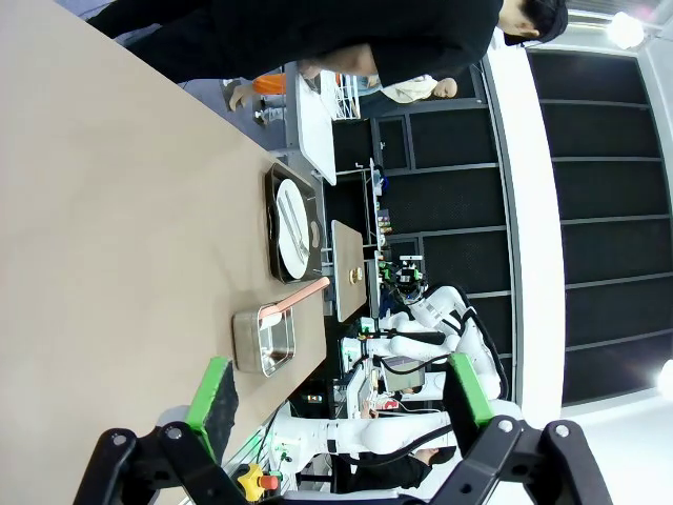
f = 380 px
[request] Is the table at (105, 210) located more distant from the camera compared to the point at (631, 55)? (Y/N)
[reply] N.
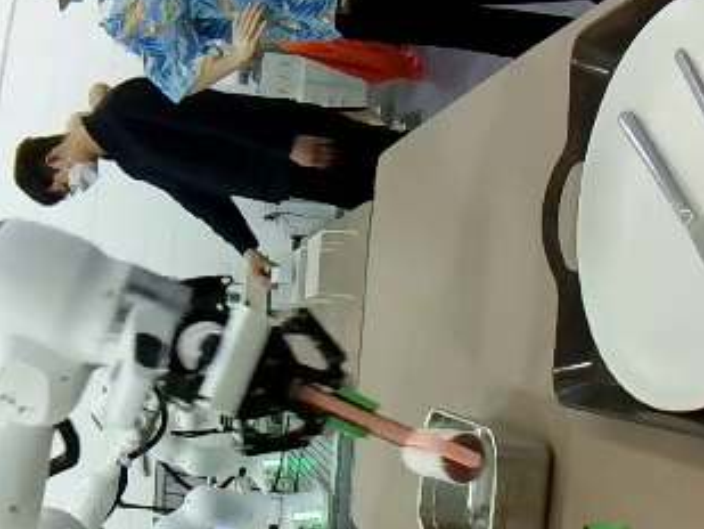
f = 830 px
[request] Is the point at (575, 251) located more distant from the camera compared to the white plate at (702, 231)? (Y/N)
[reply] Y.
